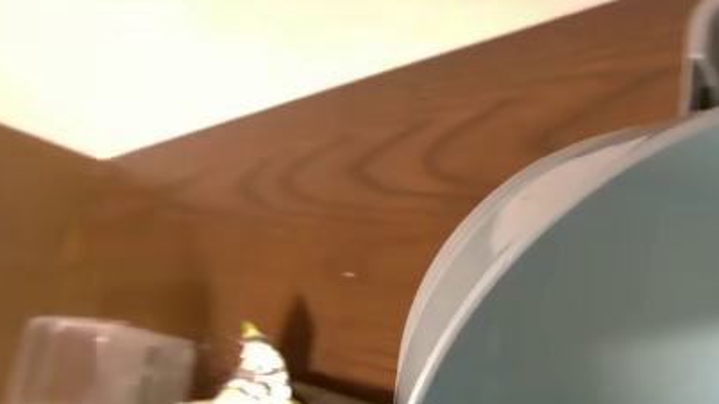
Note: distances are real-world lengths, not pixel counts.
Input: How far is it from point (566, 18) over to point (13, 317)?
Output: 0.973 m
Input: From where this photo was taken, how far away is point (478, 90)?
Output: 0.499 m
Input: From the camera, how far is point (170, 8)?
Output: 0.557 m
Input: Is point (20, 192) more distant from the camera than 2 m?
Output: No
